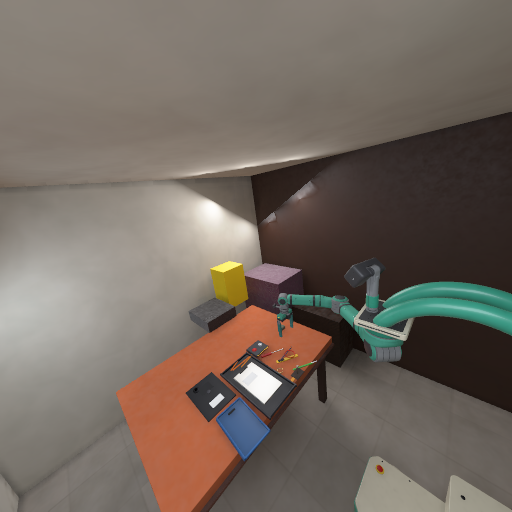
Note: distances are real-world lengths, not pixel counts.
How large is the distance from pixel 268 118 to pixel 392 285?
1.959 metres

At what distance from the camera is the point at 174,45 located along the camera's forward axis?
0.368 meters

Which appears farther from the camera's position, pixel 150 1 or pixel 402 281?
pixel 402 281

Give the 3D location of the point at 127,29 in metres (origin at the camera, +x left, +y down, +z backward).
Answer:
(0.205, -0.362, -0.323)

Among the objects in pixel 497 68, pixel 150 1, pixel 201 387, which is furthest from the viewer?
pixel 201 387

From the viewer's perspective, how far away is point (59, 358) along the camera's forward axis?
64.64 inches

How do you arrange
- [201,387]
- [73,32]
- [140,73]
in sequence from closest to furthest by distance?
[73,32]
[140,73]
[201,387]

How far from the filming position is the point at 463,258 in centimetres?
158.3

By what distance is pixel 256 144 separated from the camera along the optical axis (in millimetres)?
1164

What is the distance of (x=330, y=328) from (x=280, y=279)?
0.771 m

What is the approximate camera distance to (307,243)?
2540mm

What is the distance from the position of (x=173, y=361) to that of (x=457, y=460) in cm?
221.9

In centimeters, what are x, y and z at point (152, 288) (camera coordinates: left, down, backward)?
(107.2, 33.7, -209.4)

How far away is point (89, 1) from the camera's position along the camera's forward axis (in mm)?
274

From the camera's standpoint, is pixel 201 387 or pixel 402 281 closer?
pixel 201 387

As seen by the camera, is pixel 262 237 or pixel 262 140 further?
pixel 262 237

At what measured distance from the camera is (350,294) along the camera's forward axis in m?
2.338

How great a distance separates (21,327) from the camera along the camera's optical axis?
1.476 metres

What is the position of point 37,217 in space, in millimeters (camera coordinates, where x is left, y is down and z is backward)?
(1592, -281, -1473)

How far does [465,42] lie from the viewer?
0.482m

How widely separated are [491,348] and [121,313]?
3.188 m

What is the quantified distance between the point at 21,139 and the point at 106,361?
192.2cm

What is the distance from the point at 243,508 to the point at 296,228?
245.9 cm
